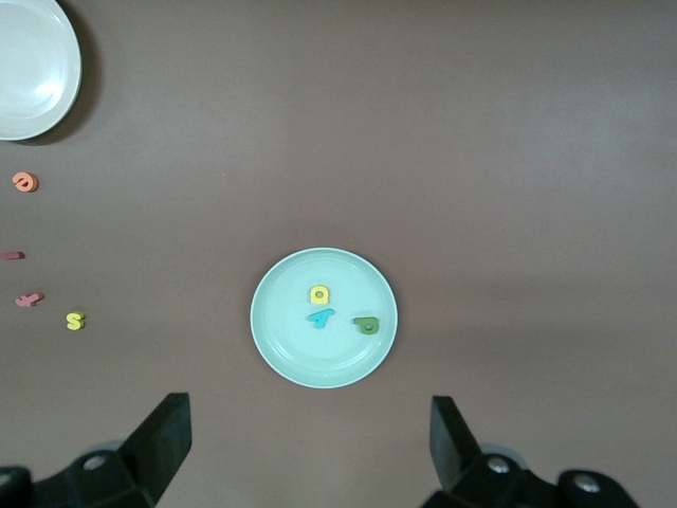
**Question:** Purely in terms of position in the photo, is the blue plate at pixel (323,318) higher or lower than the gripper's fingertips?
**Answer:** higher

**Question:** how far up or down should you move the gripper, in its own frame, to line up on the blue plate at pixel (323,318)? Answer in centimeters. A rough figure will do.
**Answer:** down: 7 centimetres

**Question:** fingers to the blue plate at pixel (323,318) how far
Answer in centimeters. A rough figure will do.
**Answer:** 41 centimetres

